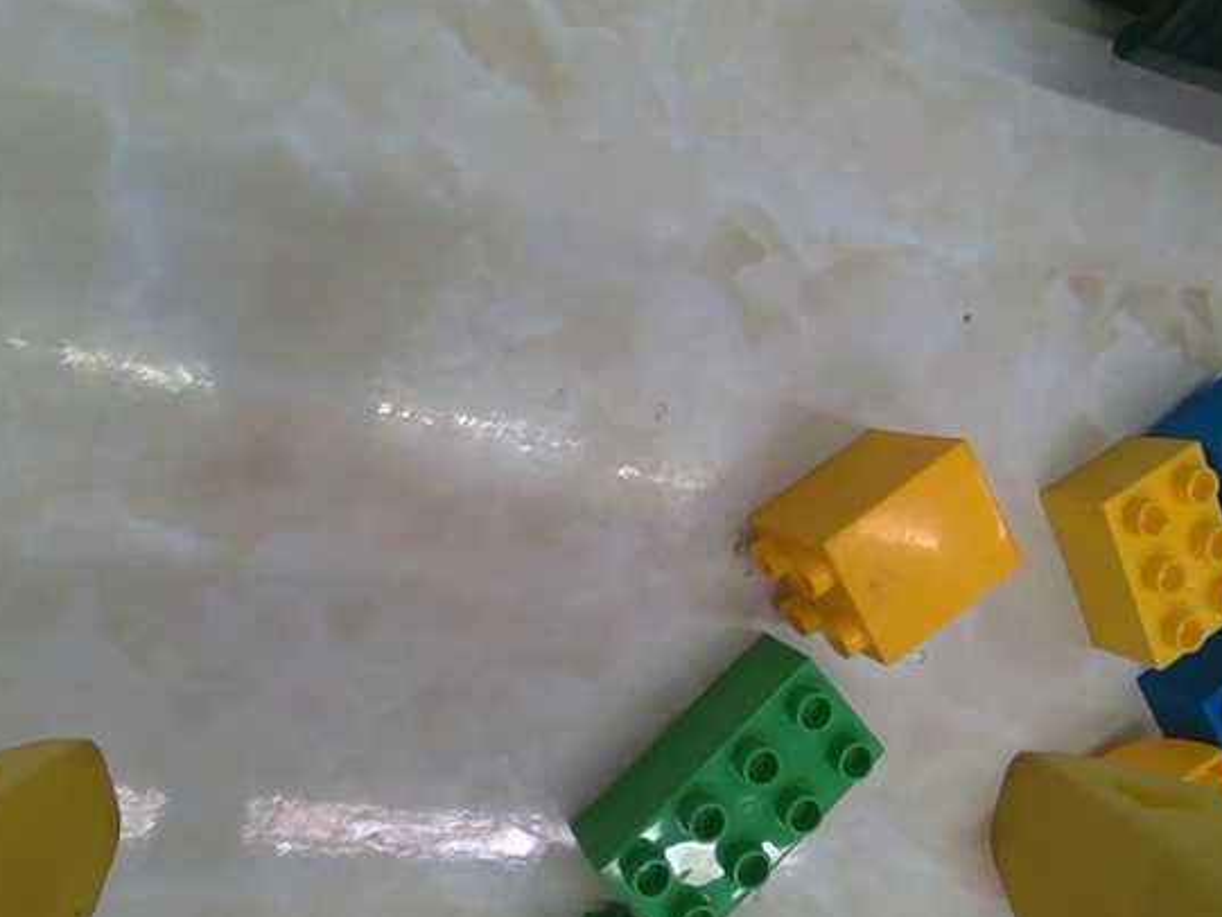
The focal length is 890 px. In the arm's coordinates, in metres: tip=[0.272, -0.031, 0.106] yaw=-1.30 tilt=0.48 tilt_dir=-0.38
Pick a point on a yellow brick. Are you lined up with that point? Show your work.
Yellow brick: at (1198, 764)
Where the gripper would land: (416, 599)
Error right in the image ≈ 0.190 m
Error up in the image ≈ -0.049 m
Image right, in the arm's axes = (cos(yaw), sin(yaw)) = (cos(-1.30), sin(-1.30)) = (0.267, -0.964)
Image up, in the arm's axes = (-sin(yaw), cos(yaw)) = (0.964, 0.267)
Move = error right × image right + error up × image up = 0.190 × (0.267, -0.964) + (-0.049) × (0.964, 0.267) = (0.003, -0.196) m
New position = tip + move = (0.272, -0.031) + (0.003, -0.196) = (0.275, -0.227) m
Length of the move = √(0.003² + (-0.196)²) = 0.196 m
Lined up (within 0.02 m)? 0.196 ≥ 0.02, so no
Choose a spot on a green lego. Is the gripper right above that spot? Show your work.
Green lego: at (690, 832)
Where the gripper would land: (416, 599)
Error right in the image ≈ 0.052 m
Error up in the image ≈ -0.048 m
Image right, in the arm's axes = (cos(yaw), sin(yaw)) = (cos(-1.30), sin(-1.30)) = (0.267, -0.964)
Image up, in the arm's axes = (-sin(yaw), cos(yaw)) = (0.964, 0.267)
Move = error right × image right + error up × image up = 0.052 × (0.267, -0.964) + (-0.048) × (0.964, 0.267) = (-0.032, -0.063) m
New position = tip + move = (0.272, -0.031) + (-0.032, -0.063) = (0.240, -0.094) m
Length of the move = √((-0.032)² + (-0.063)²) = 0.071 m
Lined up (within 0.02 m)? 0.071 ≥ 0.02, so no
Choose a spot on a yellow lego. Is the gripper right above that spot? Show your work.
Yellow lego: at (1146, 540)
Where the gripper would land: (416, 599)
Error right in the image ≈ 0.170 m
Error up in the image ≈ 0.008 m
Image right, in the arm's axes = (cos(yaw), sin(yaw)) = (cos(-1.30), sin(-1.30)) = (0.267, -0.964)
Image up, in the arm's axes = (-sin(yaw), cos(yaw)) = (0.964, 0.267)
Move = error right × image right + error up × image up = 0.170 × (0.267, -0.964) + 0.008 × (0.964, 0.267) = (0.053, -0.162) m
New position = tip + move = (0.272, -0.031) + (0.053, -0.162) = (0.325, -0.193) m
Length of the move = √(0.053² + (-0.162)²) = 0.170 m
Lined up (within 0.02 m)? 0.170 ≥ 0.02, so no
